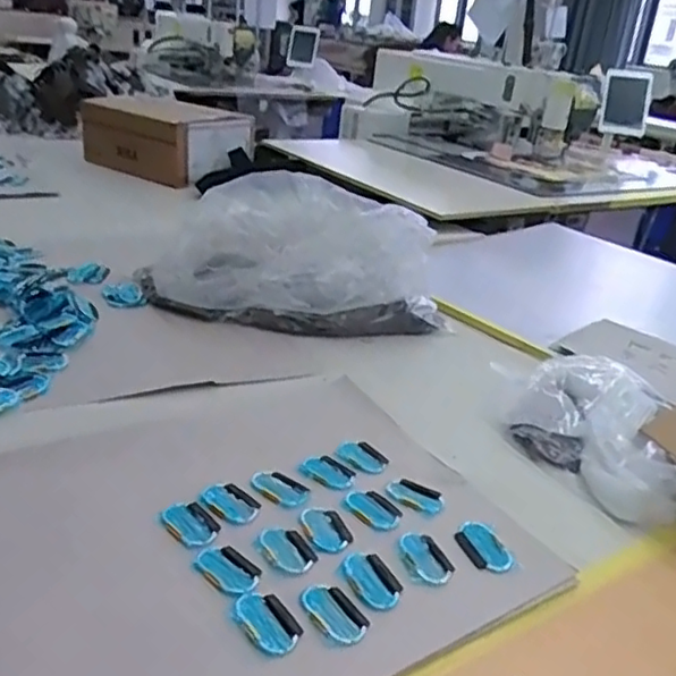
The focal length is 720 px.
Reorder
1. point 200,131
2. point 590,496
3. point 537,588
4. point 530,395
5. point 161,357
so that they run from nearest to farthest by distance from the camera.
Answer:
1. point 537,588
2. point 590,496
3. point 530,395
4. point 161,357
5. point 200,131

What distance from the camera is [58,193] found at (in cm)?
153.0

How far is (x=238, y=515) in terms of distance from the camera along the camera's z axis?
25.61 inches

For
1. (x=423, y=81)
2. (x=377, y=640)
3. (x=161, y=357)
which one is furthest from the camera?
(x=423, y=81)

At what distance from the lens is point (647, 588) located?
2.070 ft

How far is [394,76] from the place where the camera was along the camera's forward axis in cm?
246.6

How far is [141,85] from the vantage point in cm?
213.0

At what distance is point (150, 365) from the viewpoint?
1021mm

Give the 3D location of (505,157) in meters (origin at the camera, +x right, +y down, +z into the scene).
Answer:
(0.466, -0.504, 2.010)

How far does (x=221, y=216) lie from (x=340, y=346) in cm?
26.0

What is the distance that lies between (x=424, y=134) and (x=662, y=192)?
0.735m

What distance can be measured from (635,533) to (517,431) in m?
0.177

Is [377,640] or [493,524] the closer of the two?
[377,640]

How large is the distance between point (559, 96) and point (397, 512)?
1572 millimetres

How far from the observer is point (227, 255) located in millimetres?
1066

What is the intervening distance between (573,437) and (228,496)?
1.296 ft

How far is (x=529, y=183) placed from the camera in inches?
87.74

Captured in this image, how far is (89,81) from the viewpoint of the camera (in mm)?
2053

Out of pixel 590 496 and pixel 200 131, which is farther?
pixel 200 131

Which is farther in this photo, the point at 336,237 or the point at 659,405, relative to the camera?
the point at 336,237

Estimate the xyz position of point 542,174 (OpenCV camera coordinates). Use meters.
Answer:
(0.567, -0.454, 1.999)

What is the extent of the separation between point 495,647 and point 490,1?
2528 millimetres

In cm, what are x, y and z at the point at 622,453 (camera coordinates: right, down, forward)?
(29.3, 11.9, 74.3)
